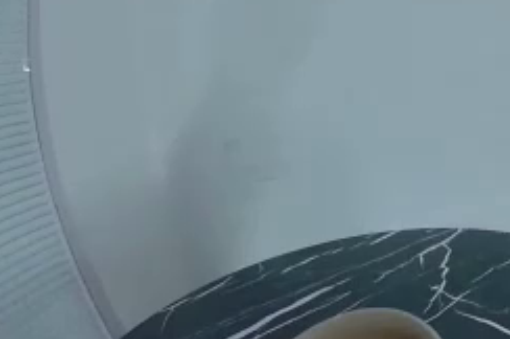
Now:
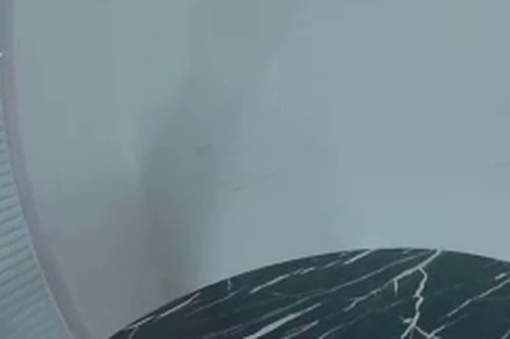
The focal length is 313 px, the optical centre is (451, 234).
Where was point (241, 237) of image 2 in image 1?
[269, 225]
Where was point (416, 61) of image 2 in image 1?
[433, 49]
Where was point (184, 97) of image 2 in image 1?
[211, 94]
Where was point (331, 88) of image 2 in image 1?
[352, 79]
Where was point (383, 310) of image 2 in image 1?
[411, 280]
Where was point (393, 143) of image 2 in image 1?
[414, 127]
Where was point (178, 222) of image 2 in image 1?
[208, 214]
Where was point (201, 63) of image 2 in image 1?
[226, 61]
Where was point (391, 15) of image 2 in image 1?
[407, 7]
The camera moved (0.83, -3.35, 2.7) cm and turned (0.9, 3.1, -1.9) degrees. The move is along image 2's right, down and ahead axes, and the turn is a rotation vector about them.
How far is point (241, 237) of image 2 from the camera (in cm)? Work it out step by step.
In image 1: (269, 225)
Lens distortion: too large to triangulate
Estimated depth ≈ 63.8 cm
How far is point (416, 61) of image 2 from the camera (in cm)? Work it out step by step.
In image 1: (433, 49)
Lens distortion: too large to triangulate
Estimated depth ≈ 50.9 cm
